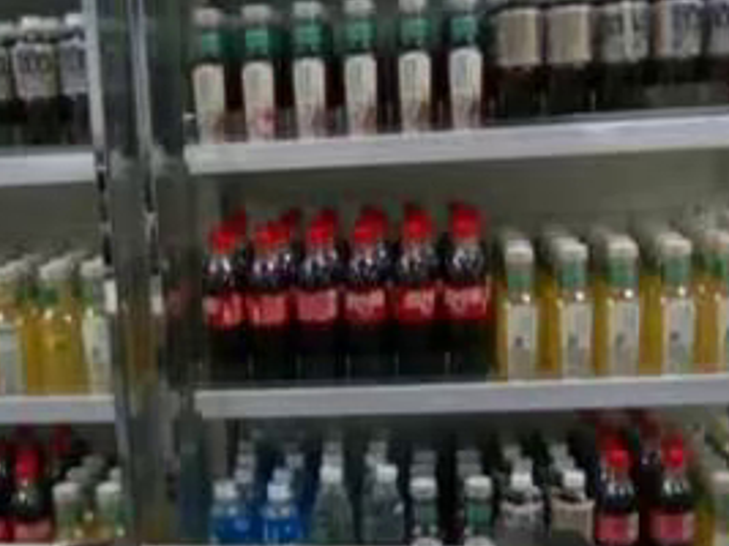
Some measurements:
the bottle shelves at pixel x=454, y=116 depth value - 1.31m
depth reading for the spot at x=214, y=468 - 1.39m
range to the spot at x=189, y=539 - 1.29m
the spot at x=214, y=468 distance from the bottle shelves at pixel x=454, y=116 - 0.64m
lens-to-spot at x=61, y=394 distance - 1.33m
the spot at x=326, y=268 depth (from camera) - 1.32m
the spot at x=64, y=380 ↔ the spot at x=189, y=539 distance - 0.31m
